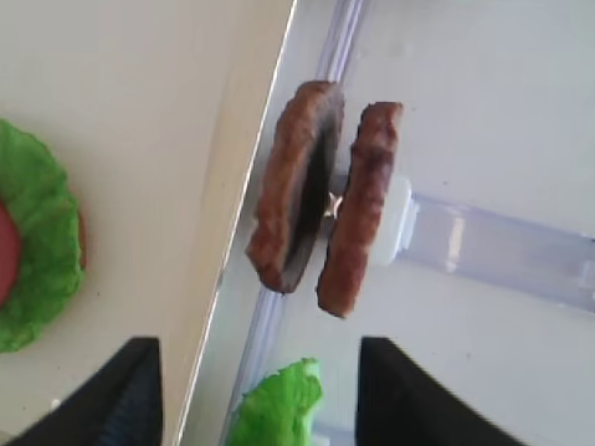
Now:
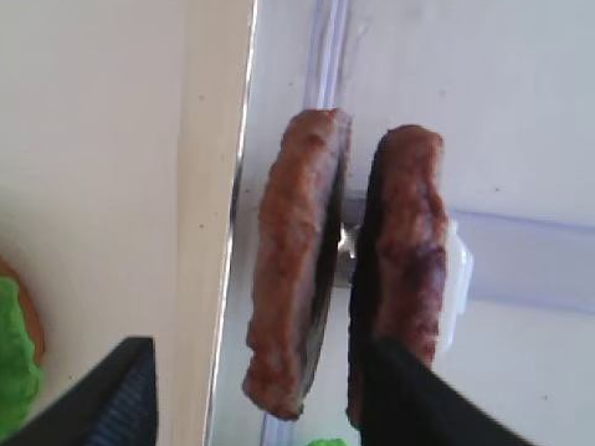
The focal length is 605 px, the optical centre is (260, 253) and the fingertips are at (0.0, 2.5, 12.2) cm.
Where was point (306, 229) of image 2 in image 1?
[305, 133]
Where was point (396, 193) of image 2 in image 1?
[367, 123]
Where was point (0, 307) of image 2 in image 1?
[62, 217]
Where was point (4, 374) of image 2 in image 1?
[52, 272]
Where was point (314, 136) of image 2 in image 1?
[318, 88]
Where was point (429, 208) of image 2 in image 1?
[386, 131]
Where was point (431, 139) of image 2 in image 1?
[395, 104]
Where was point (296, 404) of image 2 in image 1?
[283, 271]
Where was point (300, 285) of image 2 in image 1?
[296, 168]
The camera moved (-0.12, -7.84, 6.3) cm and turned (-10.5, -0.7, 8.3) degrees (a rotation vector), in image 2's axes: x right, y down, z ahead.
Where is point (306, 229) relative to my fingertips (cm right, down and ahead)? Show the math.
In image 1: (305, 133)
Lens distortion: small
Corrected for the turn = (305, 133) rotated by (10.5, 0.7, -8.3) degrees = (288, 6)
Parallax in y = 6 - 229 = -223 px
Pixels from centre = 6 - 253 = -247 px
Depth = (focal length * move down - pixels from centre * move ahead) / parallax = (605 * (-7.84) - (-247) * 6.3) / (-223) = (-4743.2 - (-1556.1)) / (-223) = -3187.1 / (-223) = 14.3 cm
Right of the camera = (x - centre x) * depth / focal length = (306 - 260) * 14.3 / 605 = 1.1 cm
Down from the camera = (y - centre y) * depth / focal length = (229 - 253) * 14.3 / 605 = -0.6 cm
Offset = (right, down, depth) - fingertips = (1.1, -0.6, 14.3) - (0.0, 2.5, 12.2) = (1.1, -3.1, 2.1) cm
Would closing now pinch that exact spot? no
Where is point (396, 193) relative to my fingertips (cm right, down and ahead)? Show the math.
In image 1: (367, 123)
Lens distortion: small
Corrected for the turn = (367, 123) rotated by (10.5, 0.7, -8.3) degrees = (352, -15)
Parallax in y = -15 - 193 = -208 px
Pixels from centre = -15 - 253 = -268 px
Depth = (focal length * move down - pixels from centre * move ahead) / parallax = (605 * (-7.84) - (-268) * 6.3) / (-208) = (-4743.2 - (-1688.4)) / (-208) = -3054.8 / (-208) = 14.7 cm
Right of the camera = (x - centre x) * depth / focal length = (396 - 260) * 14.7 / 605 = 3.3 cm
Down from the camera = (y - centre y) * depth / focal length = (193 - 253) * 14.7 / 605 = -1.5 cm
Offset = (right, down, depth) - fingertips = (3.3, -1.5, 14.7) - (0.0, 2.5, 12.2) = (3.3, -4.0, 2.5) cm
Would closing now pinch that exact spot? no
